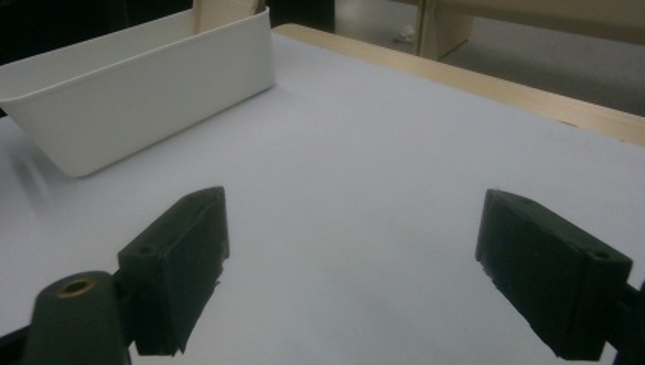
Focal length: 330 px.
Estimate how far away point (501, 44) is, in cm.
204.3
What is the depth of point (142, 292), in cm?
6.3
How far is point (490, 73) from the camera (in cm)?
179.8
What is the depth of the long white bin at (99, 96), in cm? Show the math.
True size ~ 25.6 cm
Edges: (20, 127), (271, 52)
Apparent size = sqrt((271 - 20)**2 + (127 - 52)**2) = 262 px
Depth = focal length * true size / apparent size = 330 * 25.6 / 262 = 32.2 cm
